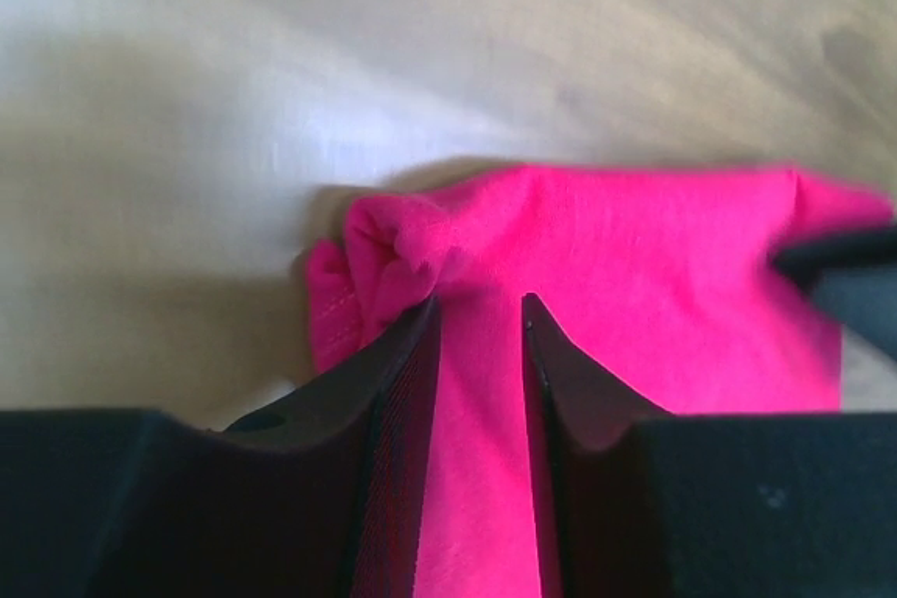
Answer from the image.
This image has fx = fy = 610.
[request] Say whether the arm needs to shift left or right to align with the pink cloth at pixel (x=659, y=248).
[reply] right
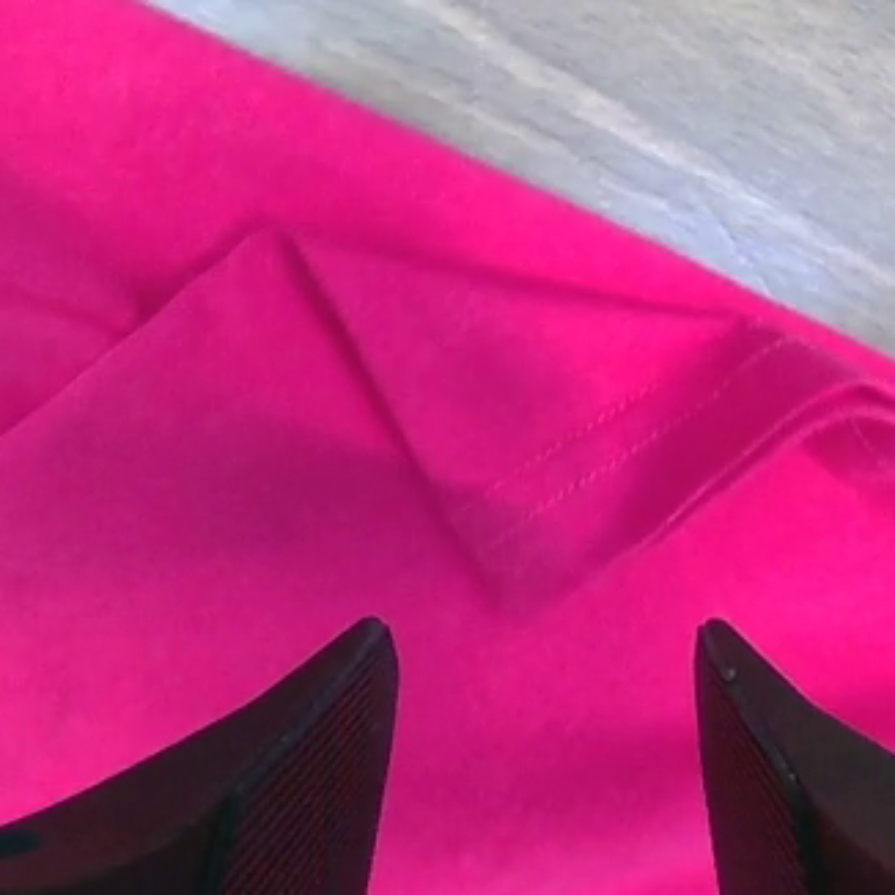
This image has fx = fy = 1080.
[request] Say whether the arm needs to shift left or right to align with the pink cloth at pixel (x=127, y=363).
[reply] left
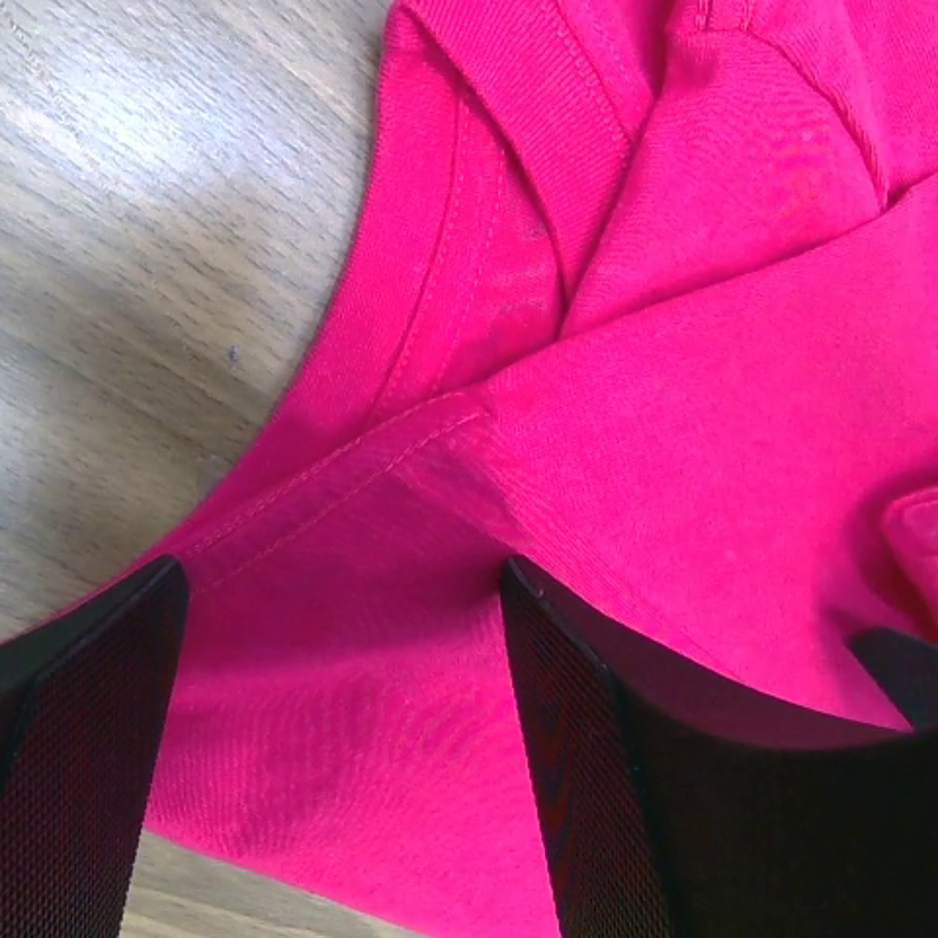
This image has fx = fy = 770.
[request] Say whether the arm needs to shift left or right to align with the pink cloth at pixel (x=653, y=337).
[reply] right
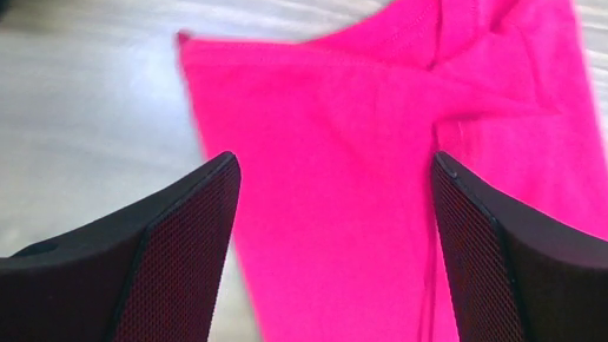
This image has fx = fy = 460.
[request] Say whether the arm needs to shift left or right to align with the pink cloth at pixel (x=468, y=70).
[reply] right
